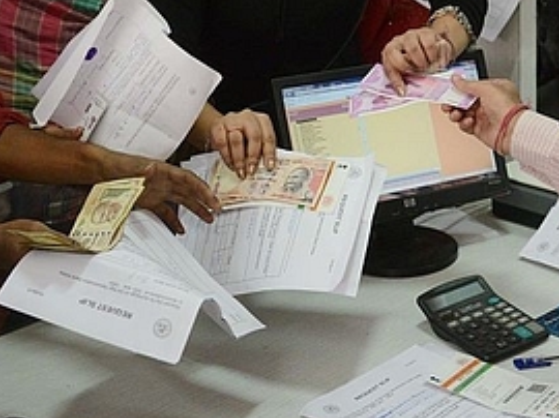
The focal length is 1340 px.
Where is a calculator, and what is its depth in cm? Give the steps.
Location: (479, 319)
Opposite edges: (419, 296), (539, 342)
Size in the image = √((539 − 419)² + (342 − 296)²) = 129 px
Physical size ≈ 14.2 cm
Distance from the camera = focal length × physical size / size in the image = 1340 × 14.2 / 129 = 147.5 cm
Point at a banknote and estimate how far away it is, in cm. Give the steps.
Location: (274, 183)
Opposite edges: (212, 189), (328, 178)
Size in the image = √((328 − 212)² + (189 − 178)²) = 117 px
Physical size ≈ 13.1 cm
Distance from the camera = focal length × physical size / size in the image = 1340 × 13.1 / 117 = 150.0 cm
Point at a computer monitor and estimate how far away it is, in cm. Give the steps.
Location: (402, 154)
Opposite edges: (299, 75), (456, 243)
Size in the image = √((456 − 299)² + (243 − 75)²) = 230 px
Physical size ≈ 28.5 cm
Distance from the camera = focal length × physical size / size in the image = 1340 × 28.5 / 230 = 166.0 cm
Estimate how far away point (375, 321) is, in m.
1.521
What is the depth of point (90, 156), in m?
1.572
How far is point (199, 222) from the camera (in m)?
1.526
